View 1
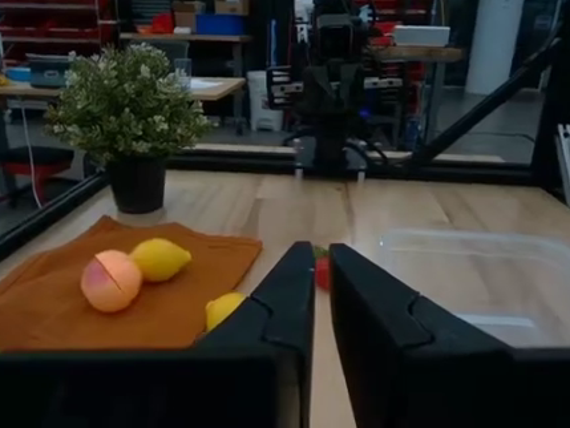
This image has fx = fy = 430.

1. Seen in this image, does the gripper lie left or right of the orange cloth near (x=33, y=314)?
Right
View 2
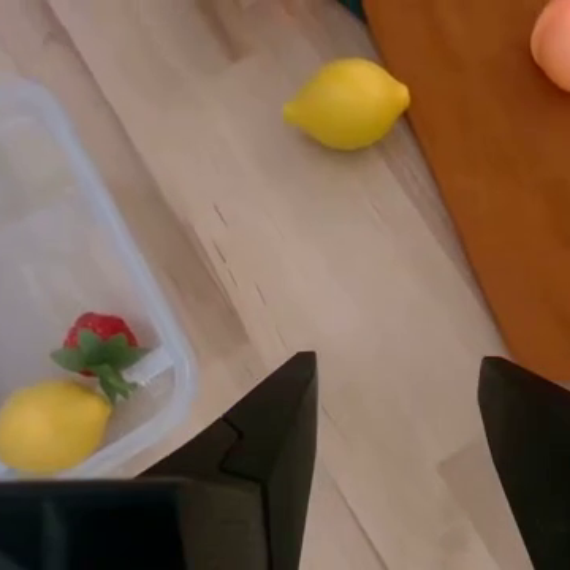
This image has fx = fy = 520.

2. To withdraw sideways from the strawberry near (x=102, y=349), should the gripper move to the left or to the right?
Right
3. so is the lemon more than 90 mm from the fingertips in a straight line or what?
Yes
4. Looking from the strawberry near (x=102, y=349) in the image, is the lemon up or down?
Up
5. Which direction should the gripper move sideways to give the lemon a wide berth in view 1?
Right
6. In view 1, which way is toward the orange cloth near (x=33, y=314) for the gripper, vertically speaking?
Down
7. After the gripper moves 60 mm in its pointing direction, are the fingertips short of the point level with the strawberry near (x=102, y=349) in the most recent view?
Yes
